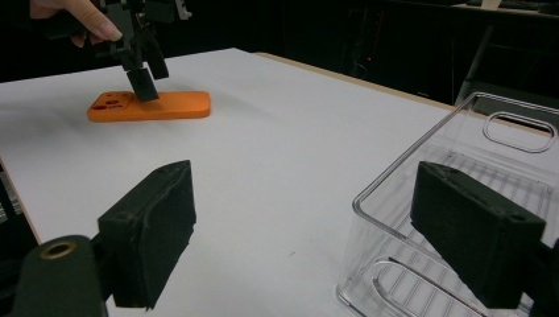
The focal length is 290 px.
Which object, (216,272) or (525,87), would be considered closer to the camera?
(216,272)

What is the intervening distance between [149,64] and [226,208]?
28.7cm

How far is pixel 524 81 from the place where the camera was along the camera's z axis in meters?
1.44

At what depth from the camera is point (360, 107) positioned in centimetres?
43.9

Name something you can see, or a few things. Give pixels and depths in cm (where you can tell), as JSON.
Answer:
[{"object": "clear plastic tray", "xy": [408, 155]}, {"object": "case", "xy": [172, 103], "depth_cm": 38.9}]

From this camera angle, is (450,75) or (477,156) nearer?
(477,156)

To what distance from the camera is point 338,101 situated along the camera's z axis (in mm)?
460

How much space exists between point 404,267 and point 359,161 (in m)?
0.19

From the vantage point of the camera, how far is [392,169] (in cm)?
16.7

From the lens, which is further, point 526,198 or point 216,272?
point 526,198

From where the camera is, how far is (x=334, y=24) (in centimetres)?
169.1

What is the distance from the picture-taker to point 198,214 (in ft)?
0.77

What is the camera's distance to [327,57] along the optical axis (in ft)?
5.84

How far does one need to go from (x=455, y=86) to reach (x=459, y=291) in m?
1.90

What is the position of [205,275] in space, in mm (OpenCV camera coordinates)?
(-49, 77, 187)

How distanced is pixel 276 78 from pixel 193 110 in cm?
21.2

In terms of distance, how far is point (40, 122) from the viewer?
13.84 inches

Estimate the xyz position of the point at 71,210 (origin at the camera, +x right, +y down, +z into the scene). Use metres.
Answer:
(-0.167, 0.043, 0.229)
